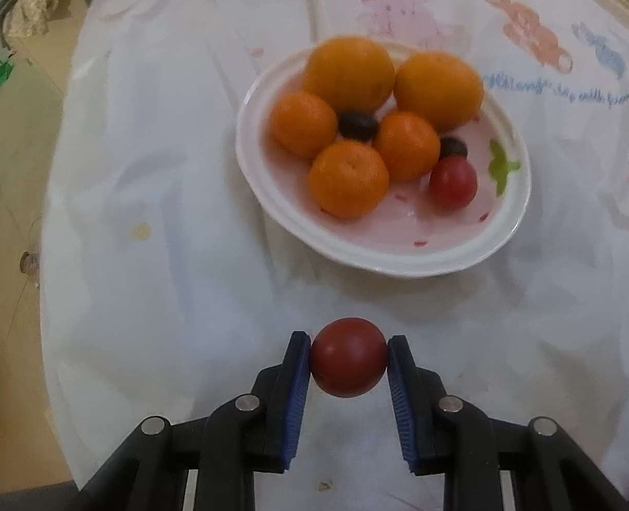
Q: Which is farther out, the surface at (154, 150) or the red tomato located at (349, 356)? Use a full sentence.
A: Of the surface at (154, 150) and the red tomato located at (349, 356), the camera is farther from the surface at (154, 150).
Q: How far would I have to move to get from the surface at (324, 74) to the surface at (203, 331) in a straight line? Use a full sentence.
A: From the surface at (324, 74) to the surface at (203, 331) it is 16.3 cm.
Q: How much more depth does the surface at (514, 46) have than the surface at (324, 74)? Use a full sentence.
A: How much farther the surface at (514, 46) is than the surface at (324, 74) from the camera: 6.0 cm.
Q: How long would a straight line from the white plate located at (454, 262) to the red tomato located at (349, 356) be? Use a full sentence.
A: distance from the white plate located at (454, 262) to the red tomato located at (349, 356) is roughly 8.5 cm
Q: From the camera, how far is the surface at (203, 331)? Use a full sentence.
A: From the lens, the surface at (203, 331) is about 15.4 cm away.
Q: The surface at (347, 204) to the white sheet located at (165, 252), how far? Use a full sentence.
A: From the surface at (347, 204) to the white sheet located at (165, 252) it is 10.2 cm.
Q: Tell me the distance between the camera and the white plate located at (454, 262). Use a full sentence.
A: Seen from the camera, the white plate located at (454, 262) lies at a depth of 15.7 cm.
